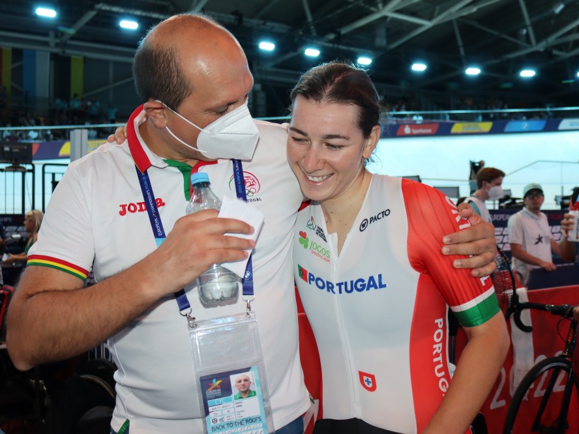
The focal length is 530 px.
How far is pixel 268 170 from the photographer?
179cm

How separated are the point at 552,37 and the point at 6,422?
27.6m

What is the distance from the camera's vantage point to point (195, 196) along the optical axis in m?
1.54

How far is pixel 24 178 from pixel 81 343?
861 centimetres

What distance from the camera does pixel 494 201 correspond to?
11636 millimetres

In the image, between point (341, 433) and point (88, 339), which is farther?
point (341, 433)

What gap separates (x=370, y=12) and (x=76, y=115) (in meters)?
12.7

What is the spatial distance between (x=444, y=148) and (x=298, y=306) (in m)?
16.9

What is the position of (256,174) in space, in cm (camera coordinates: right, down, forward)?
(-11, -14, 176)

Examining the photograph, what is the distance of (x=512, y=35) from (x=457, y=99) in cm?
467

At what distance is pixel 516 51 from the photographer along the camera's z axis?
27898mm

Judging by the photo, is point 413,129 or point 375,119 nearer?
point 375,119

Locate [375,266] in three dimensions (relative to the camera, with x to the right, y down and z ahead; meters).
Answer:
(0.29, 0.16, 1.75)

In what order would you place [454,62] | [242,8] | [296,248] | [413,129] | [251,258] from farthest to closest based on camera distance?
1. [454,62]
2. [242,8]
3. [413,129]
4. [296,248]
5. [251,258]

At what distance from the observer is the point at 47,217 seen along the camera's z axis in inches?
58.7

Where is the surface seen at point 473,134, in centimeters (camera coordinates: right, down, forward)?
(641, -288, 1858)

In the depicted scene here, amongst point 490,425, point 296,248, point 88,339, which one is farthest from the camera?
point 490,425

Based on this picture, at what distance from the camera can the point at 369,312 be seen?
1.75 m

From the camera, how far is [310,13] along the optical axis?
22.0m

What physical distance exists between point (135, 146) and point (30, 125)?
65.9 ft

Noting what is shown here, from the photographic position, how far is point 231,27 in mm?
20191

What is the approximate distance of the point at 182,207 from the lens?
1609 millimetres

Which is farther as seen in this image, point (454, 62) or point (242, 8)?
point (454, 62)
